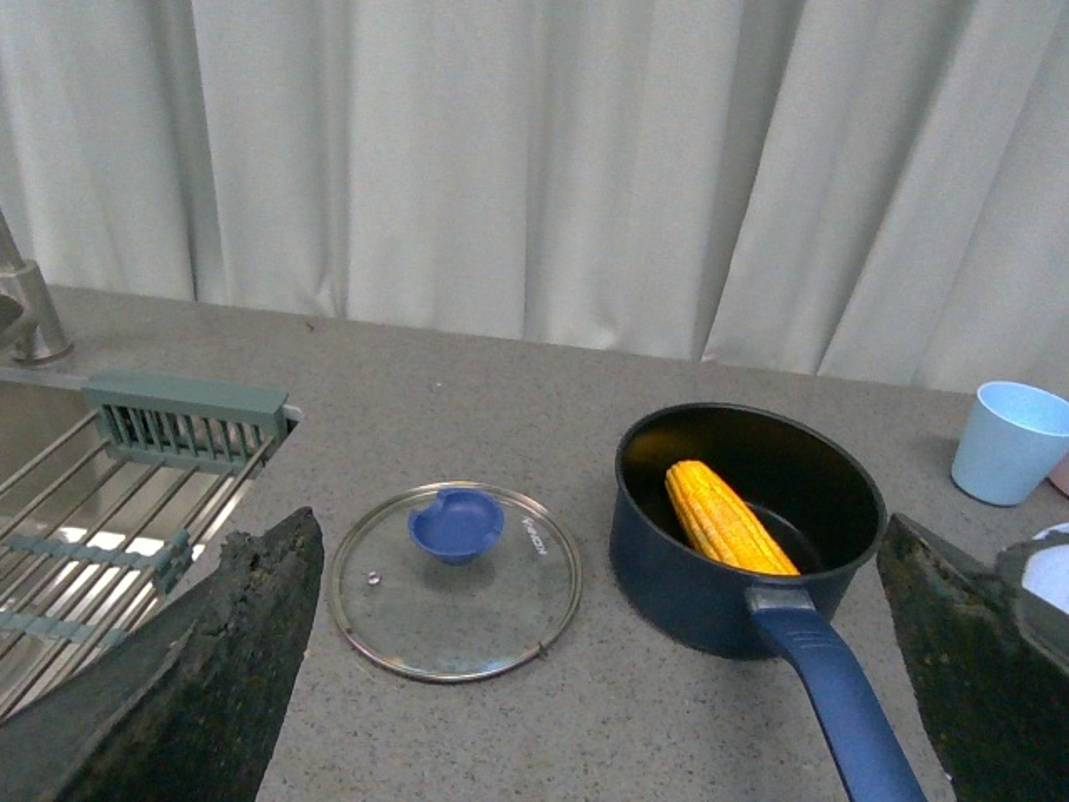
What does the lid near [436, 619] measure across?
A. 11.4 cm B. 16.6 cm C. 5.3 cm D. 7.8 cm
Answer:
B. 16.6 cm
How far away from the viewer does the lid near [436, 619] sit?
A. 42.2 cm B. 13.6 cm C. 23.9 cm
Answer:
A. 42.2 cm
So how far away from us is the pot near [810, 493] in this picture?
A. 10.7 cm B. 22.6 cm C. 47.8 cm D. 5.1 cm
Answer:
C. 47.8 cm
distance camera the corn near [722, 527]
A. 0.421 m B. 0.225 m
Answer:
A. 0.421 m
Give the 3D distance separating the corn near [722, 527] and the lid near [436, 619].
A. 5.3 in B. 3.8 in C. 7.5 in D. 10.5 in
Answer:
C. 7.5 in
